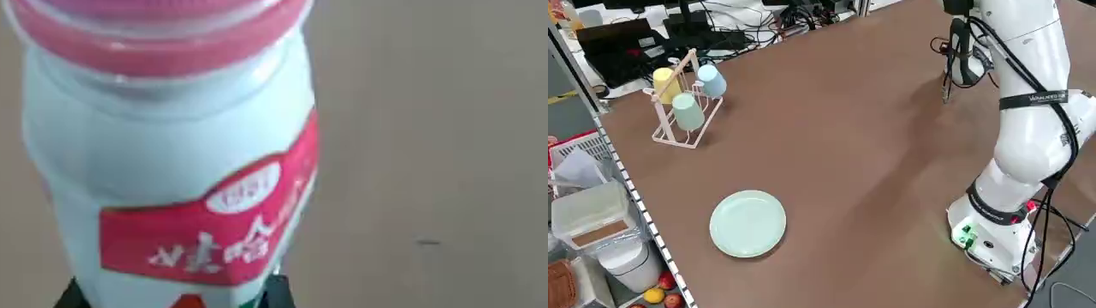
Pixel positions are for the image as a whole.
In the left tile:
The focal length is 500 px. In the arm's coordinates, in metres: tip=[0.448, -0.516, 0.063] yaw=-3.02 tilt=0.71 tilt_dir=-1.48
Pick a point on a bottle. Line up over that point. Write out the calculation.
Bottle: pixel (181, 131)
Spot straight below the gripper: (182, 298)
Offset right in the image ≈ 0.004 m
Offset up in the image ≈ -0.005 m (measured in the arm's xy plane; from this camera angle, the point appears above the landing spot)
Image right, in the arm's axes = (cos(yaw), sin(yaw)) = (cos(-3.02), sin(-3.02)) = (-0.993, -0.121)
Image up, in the arm's axes = (-sin(yaw), cos(yaw)) = (0.121, -0.993)
Move = offset right × image right + offset up × image up = 0.004 × (-0.993, -0.121) + (-0.005) × (0.121, -0.993) = (-0.005, 0.004) m
New position = tip + move = (0.448, -0.516) + (-0.005, 0.004) = (0.443, -0.512) m
Distance to move = √((-0.005)² + 0.004²) = 0.006 m
Lined up before moving (within 0.02 m)? 0.006 < 0.02, so yes
